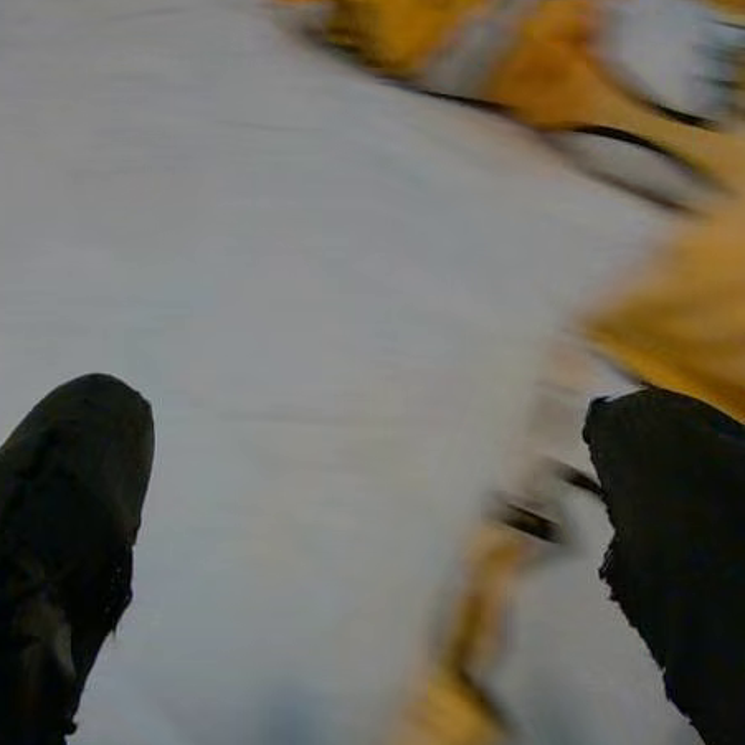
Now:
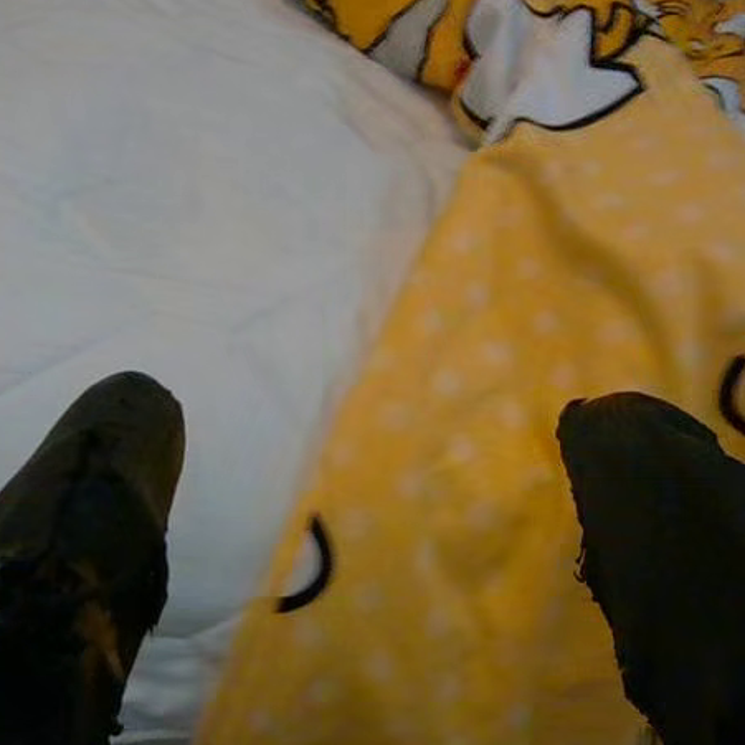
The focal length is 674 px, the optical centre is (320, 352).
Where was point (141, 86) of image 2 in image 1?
[178, 177]
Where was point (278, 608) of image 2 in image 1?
out of view
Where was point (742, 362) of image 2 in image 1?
out of view
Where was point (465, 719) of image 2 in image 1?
out of view
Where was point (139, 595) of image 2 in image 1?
on the gripper
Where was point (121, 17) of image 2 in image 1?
[136, 95]
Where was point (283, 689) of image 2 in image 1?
out of view
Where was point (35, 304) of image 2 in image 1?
hidden
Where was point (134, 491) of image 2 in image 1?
on the gripper
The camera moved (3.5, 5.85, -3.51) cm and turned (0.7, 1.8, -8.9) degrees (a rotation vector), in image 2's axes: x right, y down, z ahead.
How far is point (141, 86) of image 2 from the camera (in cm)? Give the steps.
Same point in image 1: (178, 177)
Lens distortion: small
Without the rotation = (178, 177) rotated by (-0.7, -1.8, 8.9) degrees = (185, 163)
Disparity in y = 163 - 86 = 77 px
Pixels from centre = 163 - 352 = -189 px
Depth = (focal length * move down - pixels from centre * move ahead) / disparity = (674 * 5.85 - (-189) * (-3.51)) / 77 = (3942.9 - 663.39) / 77 = 3279.51 / 77 = 42.6 cm
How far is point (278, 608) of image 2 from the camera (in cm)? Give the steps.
Same point in image 1: out of view, so can't triangulate
Depth: about 23.6 cm
